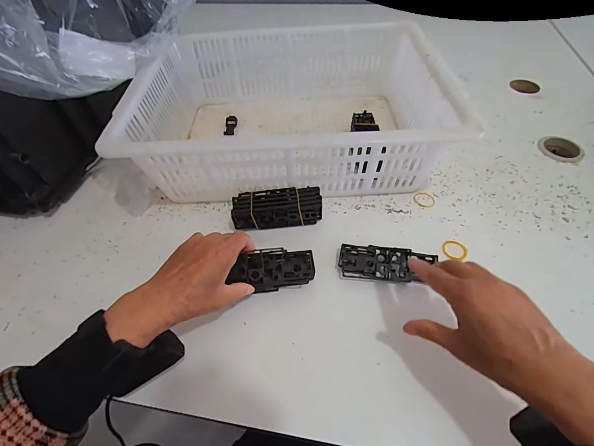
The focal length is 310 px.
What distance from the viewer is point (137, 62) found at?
0.54m

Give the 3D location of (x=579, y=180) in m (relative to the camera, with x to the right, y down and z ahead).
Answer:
(0.457, -0.069, 0.504)

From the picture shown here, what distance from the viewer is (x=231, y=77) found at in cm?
67.6

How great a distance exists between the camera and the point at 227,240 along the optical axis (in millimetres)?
340

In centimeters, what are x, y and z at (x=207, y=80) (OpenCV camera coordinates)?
(-19.4, -31.1, 68.0)

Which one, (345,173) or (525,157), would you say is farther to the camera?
(525,157)

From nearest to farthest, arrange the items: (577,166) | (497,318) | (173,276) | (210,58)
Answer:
(497,318)
(173,276)
(577,166)
(210,58)

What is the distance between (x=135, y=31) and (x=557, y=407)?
2.513 feet

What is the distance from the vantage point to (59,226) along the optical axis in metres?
0.50

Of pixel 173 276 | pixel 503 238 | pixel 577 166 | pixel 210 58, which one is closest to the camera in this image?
pixel 173 276

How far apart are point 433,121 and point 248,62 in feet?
1.30

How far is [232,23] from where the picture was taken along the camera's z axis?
3.965ft

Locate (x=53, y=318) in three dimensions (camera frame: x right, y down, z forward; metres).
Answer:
(-0.314, 0.123, 0.402)

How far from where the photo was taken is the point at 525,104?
653mm

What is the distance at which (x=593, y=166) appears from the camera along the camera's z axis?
521 millimetres

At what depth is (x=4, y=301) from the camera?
0.42 metres

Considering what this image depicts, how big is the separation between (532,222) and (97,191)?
698mm

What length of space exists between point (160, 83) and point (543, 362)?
64.0 centimetres

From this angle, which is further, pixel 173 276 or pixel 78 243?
pixel 78 243

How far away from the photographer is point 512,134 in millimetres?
583

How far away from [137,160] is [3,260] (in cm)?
26.4

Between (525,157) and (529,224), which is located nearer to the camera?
(529,224)

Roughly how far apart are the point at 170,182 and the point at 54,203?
0.22m
